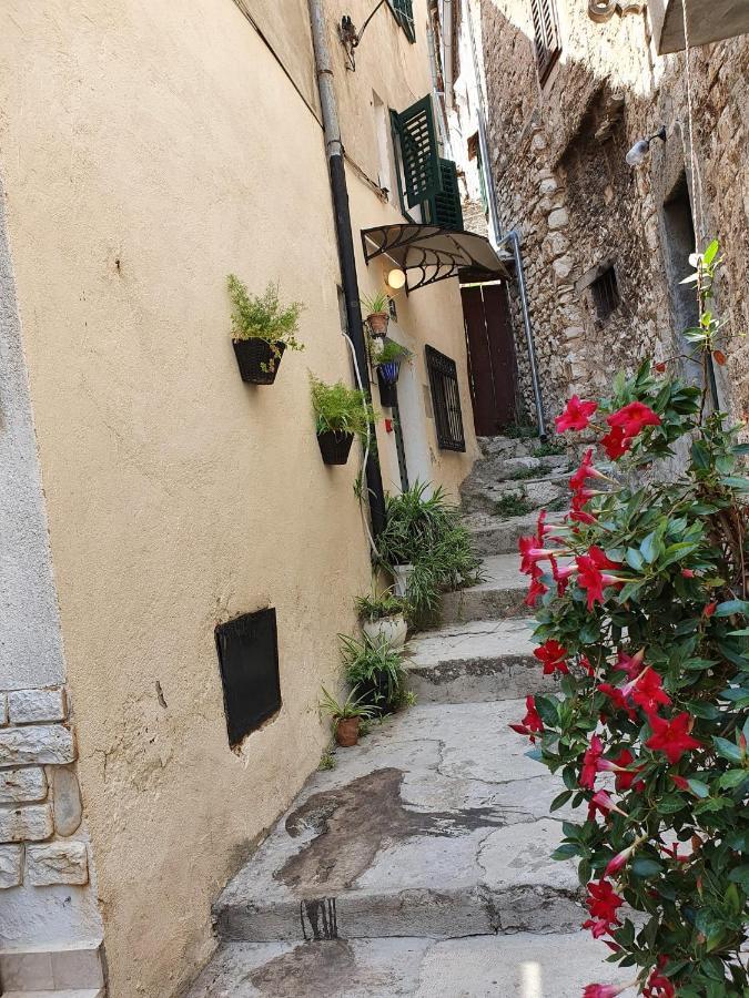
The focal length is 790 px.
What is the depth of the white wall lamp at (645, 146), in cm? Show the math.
Edge pixels: (626, 163), (666, 129)
Physical size ~ 34.6 cm
Size in pixels = sqrt((666 - 626)**2 + (163 - 129)**2) = 52 px
Distance from the camera = focal length * physical size / size in pixels = 790 * 34.6 / 52 = 525.7 cm
